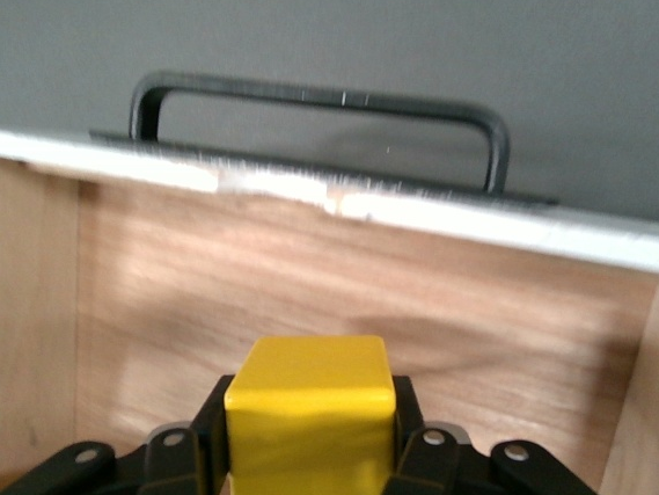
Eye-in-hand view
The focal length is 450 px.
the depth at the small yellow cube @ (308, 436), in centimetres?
13.8 cm
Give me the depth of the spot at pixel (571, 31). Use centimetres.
27.0 cm
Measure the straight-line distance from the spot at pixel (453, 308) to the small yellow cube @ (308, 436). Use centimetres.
10.1 cm
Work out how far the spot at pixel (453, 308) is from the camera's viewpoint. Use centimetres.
21.0 cm
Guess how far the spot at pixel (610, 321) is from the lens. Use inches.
7.5 in
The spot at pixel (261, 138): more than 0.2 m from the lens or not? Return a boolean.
true
